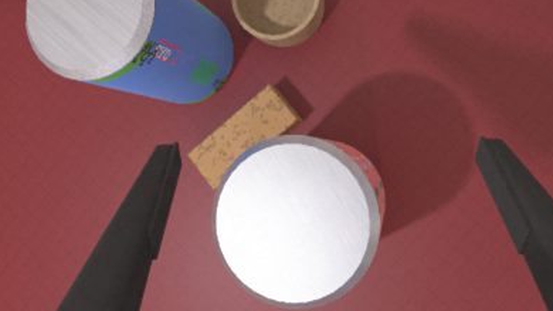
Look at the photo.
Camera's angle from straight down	13 deg
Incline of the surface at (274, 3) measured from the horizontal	0 deg
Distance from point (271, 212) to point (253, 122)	4 inches
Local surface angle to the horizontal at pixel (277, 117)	0 deg
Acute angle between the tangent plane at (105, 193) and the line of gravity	90 deg
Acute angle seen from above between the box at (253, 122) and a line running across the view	39 deg
